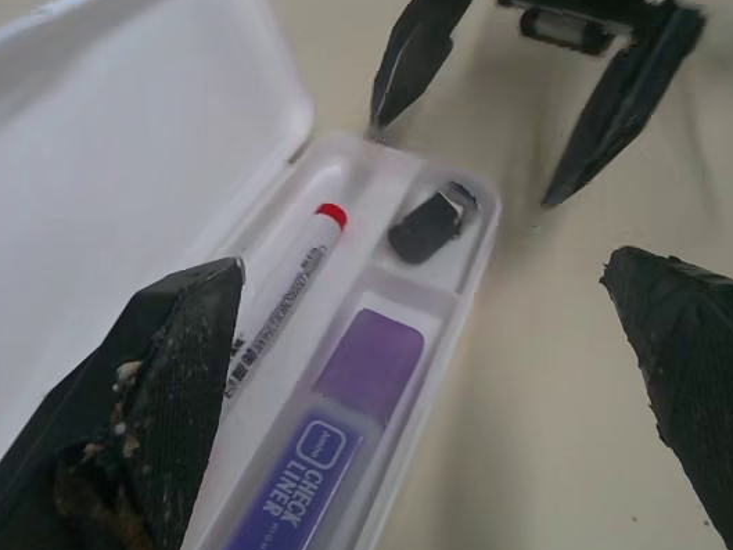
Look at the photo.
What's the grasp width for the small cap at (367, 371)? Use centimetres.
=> around 2.5 cm
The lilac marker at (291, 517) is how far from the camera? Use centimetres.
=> around 14.6 cm
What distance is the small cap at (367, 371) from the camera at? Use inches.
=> around 6.9 in
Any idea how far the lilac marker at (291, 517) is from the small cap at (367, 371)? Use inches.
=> around 1.9 in
